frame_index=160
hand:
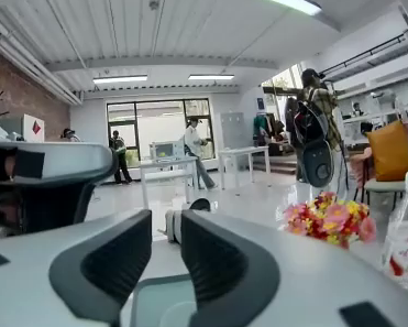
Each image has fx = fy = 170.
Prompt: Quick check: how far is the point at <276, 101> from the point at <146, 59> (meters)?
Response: Close to 5.12 m.

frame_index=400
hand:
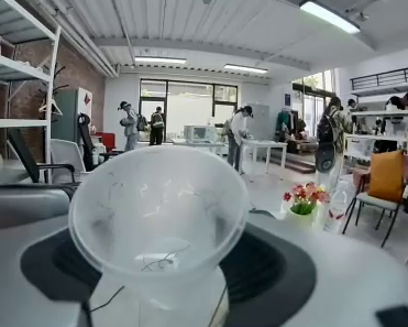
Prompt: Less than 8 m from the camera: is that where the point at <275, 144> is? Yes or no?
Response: yes

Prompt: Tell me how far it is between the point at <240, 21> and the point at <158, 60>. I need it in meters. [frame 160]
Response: I'd say 1.77 m.

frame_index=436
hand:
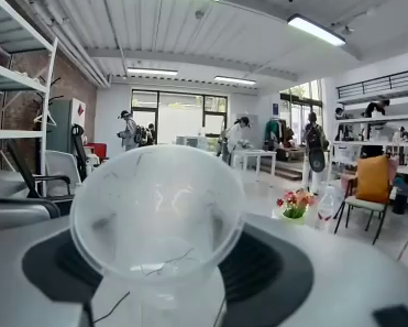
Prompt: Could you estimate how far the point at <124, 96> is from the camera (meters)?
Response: The camera is 4.56 m from the point at <124, 96>.

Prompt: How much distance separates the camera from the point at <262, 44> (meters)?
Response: Somewhere near 2.85 m.

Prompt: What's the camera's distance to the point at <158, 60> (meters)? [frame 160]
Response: Roughly 2.92 m.

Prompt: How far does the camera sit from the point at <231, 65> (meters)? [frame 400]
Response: The point at <231, 65> sits about 3.70 m away.

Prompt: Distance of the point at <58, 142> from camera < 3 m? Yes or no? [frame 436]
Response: yes

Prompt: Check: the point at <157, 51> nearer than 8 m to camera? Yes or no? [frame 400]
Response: yes

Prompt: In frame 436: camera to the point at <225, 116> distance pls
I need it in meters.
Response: It's roughly 5.76 m from the lens.

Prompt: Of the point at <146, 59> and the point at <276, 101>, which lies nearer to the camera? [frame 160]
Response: The point at <146, 59> is closer.

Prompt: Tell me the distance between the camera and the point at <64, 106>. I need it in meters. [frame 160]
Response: It's about 3.40 m away.

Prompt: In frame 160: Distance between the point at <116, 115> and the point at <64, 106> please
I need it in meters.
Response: roughly 1.61 m

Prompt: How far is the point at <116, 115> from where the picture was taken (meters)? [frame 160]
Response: Maybe 4.29 m.

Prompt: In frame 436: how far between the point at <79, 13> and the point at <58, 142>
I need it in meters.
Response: Around 2.09 m, point to point.

